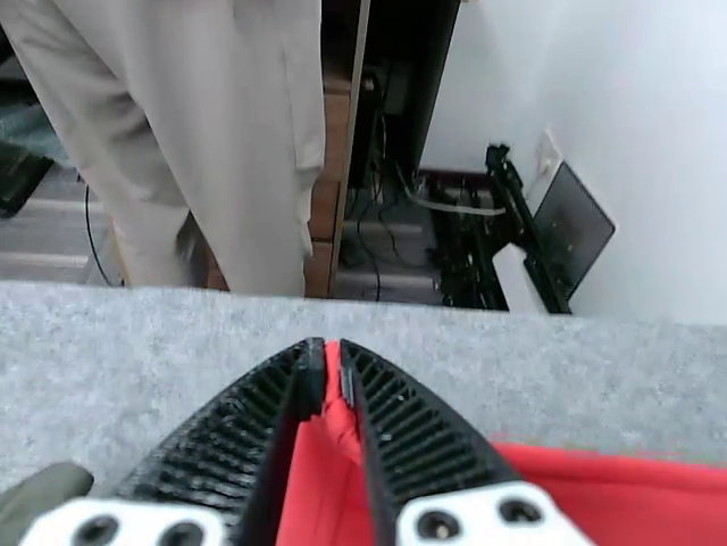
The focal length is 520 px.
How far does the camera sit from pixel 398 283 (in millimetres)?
1310

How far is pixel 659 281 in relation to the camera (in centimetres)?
76.7

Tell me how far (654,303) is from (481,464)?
0.818 meters

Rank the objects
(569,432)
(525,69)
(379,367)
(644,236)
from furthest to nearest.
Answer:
(525,69), (644,236), (569,432), (379,367)

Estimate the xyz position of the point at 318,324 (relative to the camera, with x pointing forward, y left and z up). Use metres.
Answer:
(0.405, 0.024, -0.046)

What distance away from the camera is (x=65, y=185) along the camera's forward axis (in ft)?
5.038

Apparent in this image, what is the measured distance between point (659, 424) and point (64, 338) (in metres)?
0.430

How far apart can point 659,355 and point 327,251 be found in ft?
2.287

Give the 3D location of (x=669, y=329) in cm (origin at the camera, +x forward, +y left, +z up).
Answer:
(40.2, -24.8, -4.8)

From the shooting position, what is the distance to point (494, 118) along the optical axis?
1.227 metres

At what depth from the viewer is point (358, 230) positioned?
1.458m

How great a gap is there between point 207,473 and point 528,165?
48.11 inches

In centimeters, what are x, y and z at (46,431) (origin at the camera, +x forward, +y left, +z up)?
(34.3, 20.1, -10.9)

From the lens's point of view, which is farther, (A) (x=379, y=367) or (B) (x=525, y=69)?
(B) (x=525, y=69)

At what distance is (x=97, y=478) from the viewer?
1.050 feet

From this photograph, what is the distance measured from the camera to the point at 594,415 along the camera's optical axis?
0.348 metres

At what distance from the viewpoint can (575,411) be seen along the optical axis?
351mm

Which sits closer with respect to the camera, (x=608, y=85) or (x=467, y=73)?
(x=608, y=85)

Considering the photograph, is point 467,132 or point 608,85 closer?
point 608,85

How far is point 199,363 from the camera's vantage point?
1.248 feet

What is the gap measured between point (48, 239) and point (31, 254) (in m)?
0.061

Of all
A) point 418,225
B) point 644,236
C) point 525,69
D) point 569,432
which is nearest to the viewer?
point 569,432
